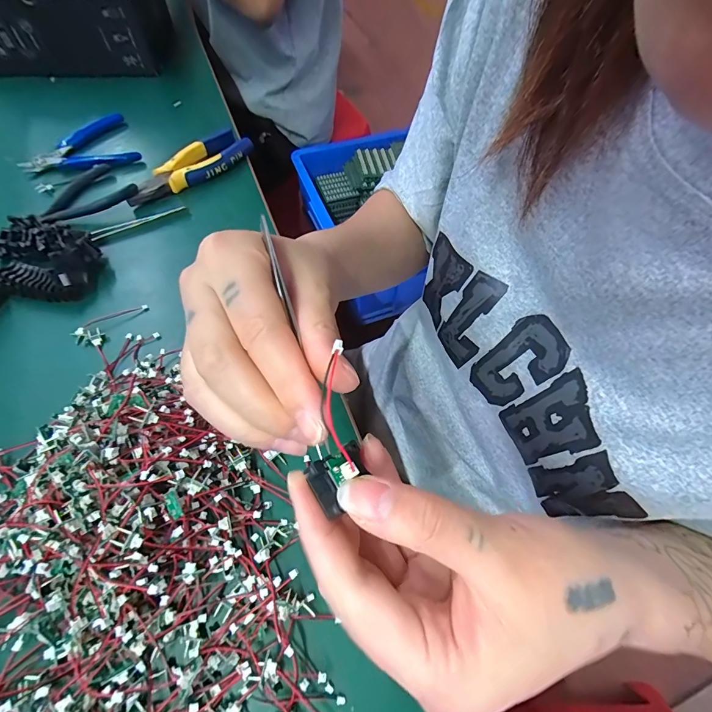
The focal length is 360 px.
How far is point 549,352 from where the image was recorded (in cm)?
22.6

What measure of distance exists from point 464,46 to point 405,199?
4.49 inches

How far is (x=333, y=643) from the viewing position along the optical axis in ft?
0.74

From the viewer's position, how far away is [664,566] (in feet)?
0.57

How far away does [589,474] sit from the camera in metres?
0.20

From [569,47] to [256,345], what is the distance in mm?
176

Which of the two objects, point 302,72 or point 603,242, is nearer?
point 603,242

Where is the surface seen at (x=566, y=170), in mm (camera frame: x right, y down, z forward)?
(101, -89, 173)

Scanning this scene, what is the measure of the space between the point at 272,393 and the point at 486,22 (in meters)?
0.23

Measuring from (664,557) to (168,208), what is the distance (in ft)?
1.61

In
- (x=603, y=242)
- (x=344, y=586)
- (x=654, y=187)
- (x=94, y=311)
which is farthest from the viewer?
(x=94, y=311)

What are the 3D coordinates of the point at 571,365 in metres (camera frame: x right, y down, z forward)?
(0.128, 0.006, 0.214)

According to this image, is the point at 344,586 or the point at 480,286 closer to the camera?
the point at 344,586

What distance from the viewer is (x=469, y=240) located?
226 millimetres

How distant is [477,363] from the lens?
0.27 metres

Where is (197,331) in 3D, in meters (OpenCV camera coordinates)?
(-0.059, -0.009, 0.134)

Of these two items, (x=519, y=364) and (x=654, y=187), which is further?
(x=519, y=364)

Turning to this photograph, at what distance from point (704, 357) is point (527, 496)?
0.535 ft

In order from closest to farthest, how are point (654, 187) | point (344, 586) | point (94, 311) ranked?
point (344, 586) → point (654, 187) → point (94, 311)

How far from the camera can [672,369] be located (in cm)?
16.1

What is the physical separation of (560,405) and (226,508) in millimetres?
222

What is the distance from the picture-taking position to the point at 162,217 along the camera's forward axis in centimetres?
38.7

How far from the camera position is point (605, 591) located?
12.2 centimetres
